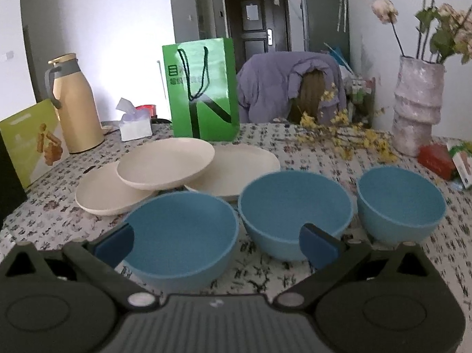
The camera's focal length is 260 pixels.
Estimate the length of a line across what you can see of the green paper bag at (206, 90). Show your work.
Physical size ≈ 18.8 cm
Edge pixels: (168, 94), (236, 88)
Size in pixels = √((236 - 168)² + (94 - 88)²) = 68 px
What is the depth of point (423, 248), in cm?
28.1
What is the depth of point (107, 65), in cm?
312.7
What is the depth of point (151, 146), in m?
0.586
